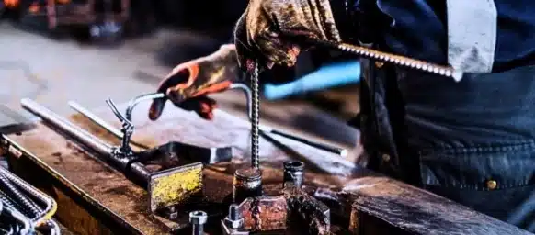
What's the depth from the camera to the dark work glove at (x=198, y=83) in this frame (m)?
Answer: 2.15
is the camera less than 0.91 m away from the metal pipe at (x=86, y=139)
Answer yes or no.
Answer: No.
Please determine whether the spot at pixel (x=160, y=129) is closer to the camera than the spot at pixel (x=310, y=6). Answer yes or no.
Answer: No.
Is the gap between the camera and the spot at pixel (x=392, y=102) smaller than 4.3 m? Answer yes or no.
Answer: Yes.
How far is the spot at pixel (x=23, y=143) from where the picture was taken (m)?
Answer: 2.01
